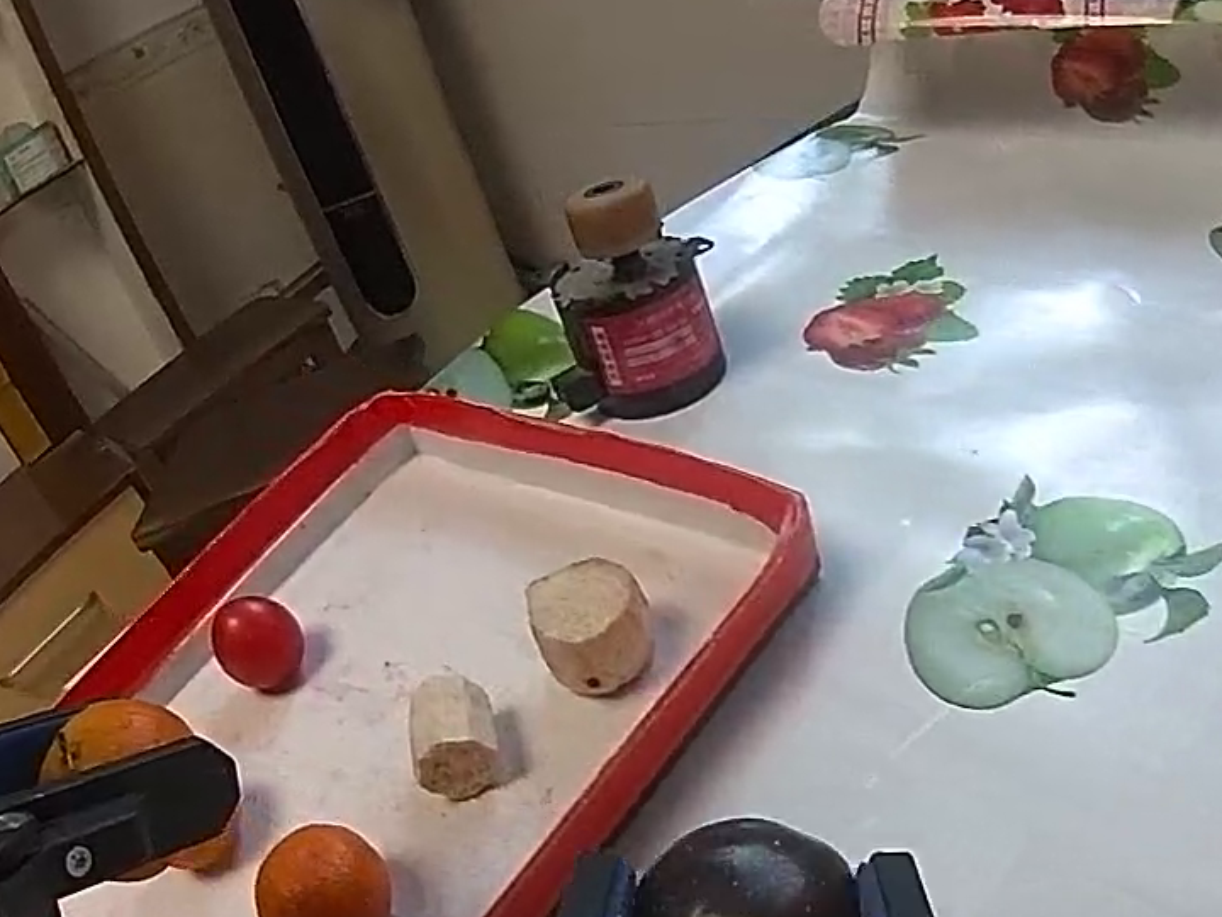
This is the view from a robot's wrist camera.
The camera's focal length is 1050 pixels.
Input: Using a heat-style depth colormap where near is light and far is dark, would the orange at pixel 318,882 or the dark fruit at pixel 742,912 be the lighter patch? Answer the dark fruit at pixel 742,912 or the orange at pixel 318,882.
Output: The dark fruit
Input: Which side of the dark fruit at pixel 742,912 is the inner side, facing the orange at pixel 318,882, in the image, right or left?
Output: Left
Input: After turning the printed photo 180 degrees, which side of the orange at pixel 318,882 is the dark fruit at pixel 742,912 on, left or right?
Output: Left
